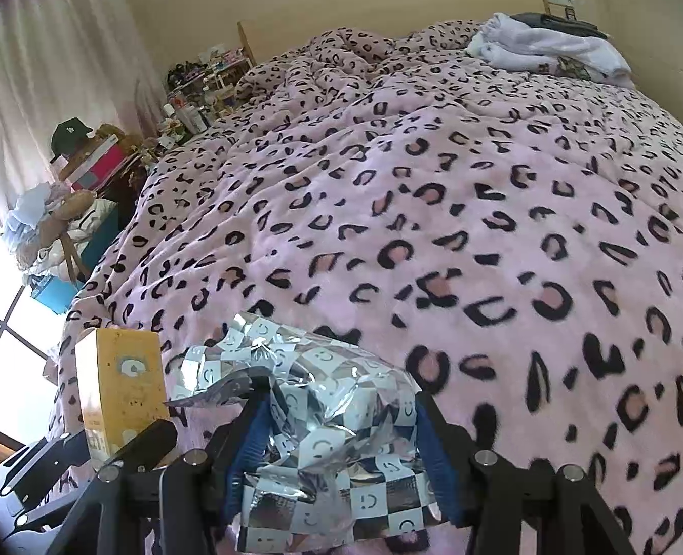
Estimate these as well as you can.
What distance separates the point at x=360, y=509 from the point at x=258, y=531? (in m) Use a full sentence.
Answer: From the point at x=360, y=509 to the point at x=258, y=531 it is 0.036 meters.
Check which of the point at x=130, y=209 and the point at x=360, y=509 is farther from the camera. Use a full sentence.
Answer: Between the point at x=360, y=509 and the point at x=130, y=209, the one that lies farther from the camera is the point at x=130, y=209.
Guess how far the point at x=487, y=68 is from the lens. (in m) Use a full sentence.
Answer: The z-distance from the camera to the point at x=487, y=68 is 0.657 meters.
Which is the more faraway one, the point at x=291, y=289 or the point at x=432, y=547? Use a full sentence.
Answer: Between the point at x=291, y=289 and the point at x=432, y=547, the greater distance from the camera belongs to the point at x=291, y=289.
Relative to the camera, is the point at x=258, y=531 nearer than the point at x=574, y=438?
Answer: yes
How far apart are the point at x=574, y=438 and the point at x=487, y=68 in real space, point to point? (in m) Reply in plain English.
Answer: Straight-line distance, the point at x=574, y=438 to the point at x=487, y=68: 0.907 meters.
